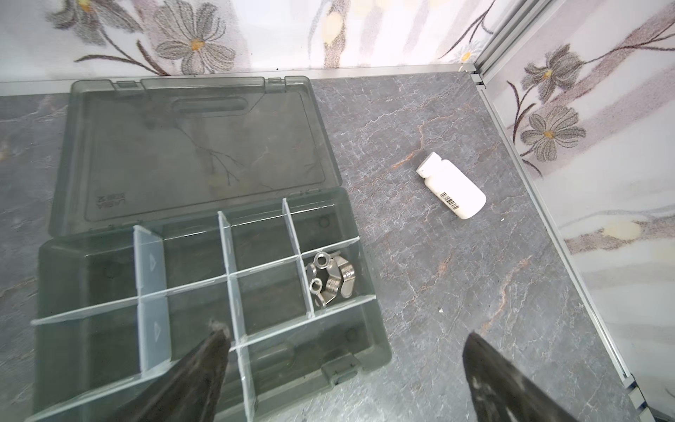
### How much is the distance from the smoky lid at [197, 146] to the white bottle at [452, 186] (cm)? Reply in plain English.
The distance is about 36.4 centimetres.

### How big is the white bottle at [452, 186] along its longest side (cm)? Reply in plain English.
It's 10.9 centimetres long.

